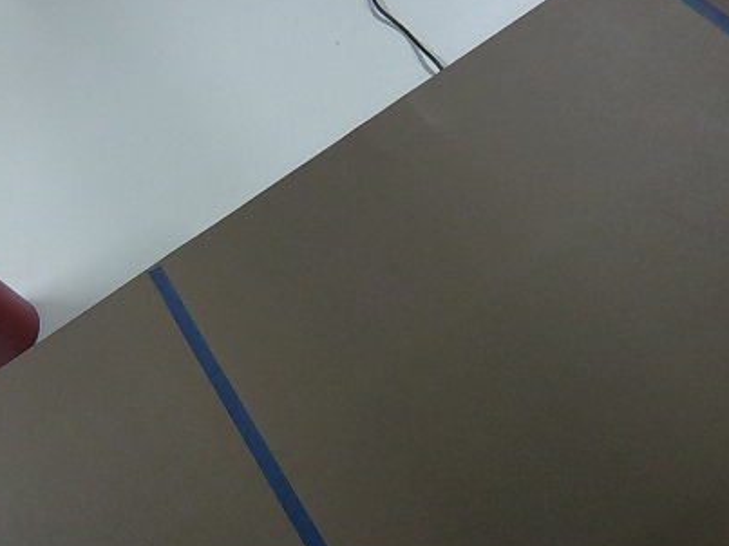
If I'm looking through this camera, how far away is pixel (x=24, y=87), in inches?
33.3 inches
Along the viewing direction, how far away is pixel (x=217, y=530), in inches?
18.5 inches
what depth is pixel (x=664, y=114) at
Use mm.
531 millimeters
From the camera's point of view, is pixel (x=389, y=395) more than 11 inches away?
yes
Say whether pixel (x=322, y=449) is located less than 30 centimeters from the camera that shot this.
no
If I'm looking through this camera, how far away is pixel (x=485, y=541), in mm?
434 millimeters
